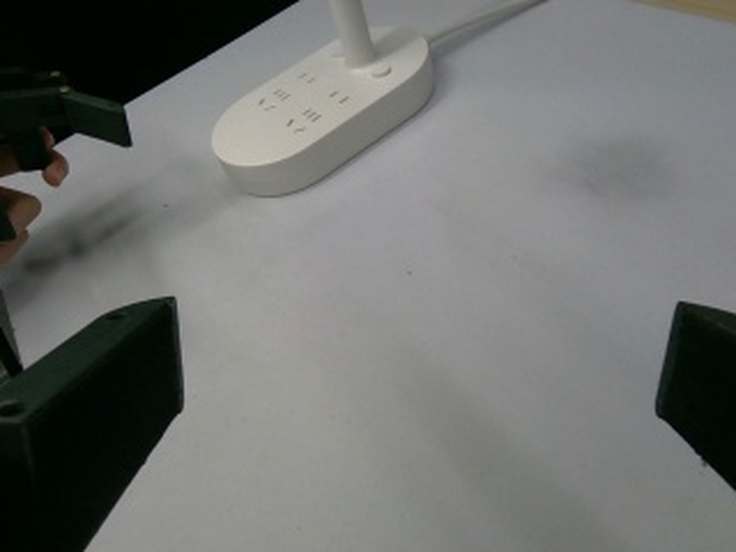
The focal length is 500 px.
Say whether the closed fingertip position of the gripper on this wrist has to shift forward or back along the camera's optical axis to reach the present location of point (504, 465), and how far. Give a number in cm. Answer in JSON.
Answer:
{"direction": "forward", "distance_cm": 9.5}

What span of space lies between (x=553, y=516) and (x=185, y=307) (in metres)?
0.234

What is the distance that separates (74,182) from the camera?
44.1 centimetres

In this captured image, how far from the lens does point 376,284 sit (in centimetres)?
28.3

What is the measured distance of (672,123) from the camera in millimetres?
295

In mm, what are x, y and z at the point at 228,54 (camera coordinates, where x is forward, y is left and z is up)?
(515, 144, 230)

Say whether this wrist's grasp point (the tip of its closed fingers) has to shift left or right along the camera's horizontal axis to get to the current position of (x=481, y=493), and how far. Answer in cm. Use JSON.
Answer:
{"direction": "right", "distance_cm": 3.8}

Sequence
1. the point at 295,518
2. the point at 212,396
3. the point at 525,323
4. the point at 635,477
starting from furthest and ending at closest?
the point at 212,396 > the point at 525,323 > the point at 295,518 > the point at 635,477

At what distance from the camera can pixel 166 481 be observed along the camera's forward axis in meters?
0.244

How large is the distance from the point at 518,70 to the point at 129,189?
321 mm

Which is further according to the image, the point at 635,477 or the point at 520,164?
the point at 520,164

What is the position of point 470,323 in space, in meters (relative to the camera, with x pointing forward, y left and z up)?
(0.252, -0.052, -0.024)

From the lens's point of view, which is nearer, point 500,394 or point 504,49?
point 500,394

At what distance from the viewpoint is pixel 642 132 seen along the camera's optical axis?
11.71 inches

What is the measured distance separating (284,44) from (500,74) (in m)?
0.233

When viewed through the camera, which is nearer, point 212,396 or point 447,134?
point 212,396

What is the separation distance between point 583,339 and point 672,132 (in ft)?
0.495

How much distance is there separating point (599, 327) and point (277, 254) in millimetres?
191

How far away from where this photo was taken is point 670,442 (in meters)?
0.196

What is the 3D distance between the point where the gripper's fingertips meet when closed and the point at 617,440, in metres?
0.142

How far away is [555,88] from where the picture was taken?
344 millimetres

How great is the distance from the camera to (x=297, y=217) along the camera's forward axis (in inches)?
13.19

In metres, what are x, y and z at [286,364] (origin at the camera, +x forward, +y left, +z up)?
(0.267, 0.043, -0.047)

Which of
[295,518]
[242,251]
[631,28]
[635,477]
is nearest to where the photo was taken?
[635,477]

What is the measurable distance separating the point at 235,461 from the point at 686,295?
0.226 m

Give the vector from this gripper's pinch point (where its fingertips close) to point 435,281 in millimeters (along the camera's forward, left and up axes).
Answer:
(161, -28, 3)

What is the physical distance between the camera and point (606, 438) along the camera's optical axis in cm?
20.3
